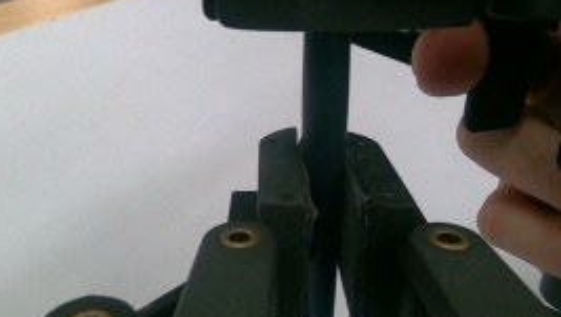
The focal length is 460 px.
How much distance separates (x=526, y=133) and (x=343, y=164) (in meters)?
0.056

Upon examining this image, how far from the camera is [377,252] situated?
3.14 inches

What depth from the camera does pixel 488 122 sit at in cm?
11.6

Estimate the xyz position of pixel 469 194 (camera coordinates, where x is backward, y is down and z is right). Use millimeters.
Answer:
(-332, 26, 137)

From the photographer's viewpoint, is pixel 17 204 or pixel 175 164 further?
pixel 175 164

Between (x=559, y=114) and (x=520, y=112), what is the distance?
0.015 m

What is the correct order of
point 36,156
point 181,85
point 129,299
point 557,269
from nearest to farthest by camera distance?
point 557,269 → point 129,299 → point 36,156 → point 181,85

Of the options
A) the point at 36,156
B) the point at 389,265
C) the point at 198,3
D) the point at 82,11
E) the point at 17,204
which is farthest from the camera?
the point at 198,3

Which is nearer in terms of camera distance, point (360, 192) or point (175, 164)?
point (360, 192)

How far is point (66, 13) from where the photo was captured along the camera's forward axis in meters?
0.493

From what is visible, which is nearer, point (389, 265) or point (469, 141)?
point (389, 265)

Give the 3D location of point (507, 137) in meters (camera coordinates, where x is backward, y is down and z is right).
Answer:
(-0.119, -0.005, 0.059)

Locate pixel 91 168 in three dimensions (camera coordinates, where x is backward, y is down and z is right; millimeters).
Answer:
(-288, 7, -121)

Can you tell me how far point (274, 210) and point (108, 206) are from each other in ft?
0.701

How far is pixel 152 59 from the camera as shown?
1.333ft

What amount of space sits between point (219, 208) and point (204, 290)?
0.223 m

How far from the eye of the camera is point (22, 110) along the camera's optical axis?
32.2 centimetres

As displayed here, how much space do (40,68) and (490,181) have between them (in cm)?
36.6

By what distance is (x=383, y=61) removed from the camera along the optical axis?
18.80 inches

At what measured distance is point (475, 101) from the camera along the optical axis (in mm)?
114

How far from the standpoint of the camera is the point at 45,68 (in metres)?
0.367

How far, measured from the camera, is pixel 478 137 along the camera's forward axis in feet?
0.408

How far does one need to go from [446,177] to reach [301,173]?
0.927ft
